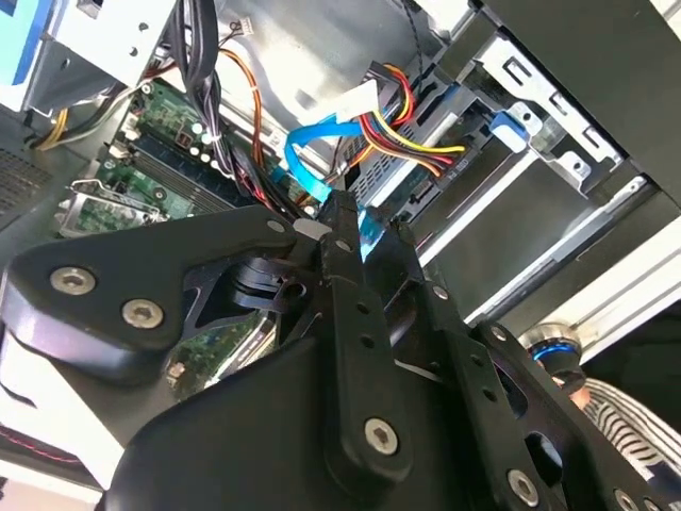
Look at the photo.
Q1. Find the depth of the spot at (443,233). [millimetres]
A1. 214 mm.

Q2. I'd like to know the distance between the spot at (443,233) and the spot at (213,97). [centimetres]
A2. 15.2 cm.

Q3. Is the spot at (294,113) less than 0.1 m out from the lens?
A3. Nope.

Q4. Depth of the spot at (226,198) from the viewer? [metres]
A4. 0.327 m.

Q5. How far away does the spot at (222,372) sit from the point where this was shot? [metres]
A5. 0.362 m.

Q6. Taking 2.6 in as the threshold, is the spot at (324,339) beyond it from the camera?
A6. Yep.

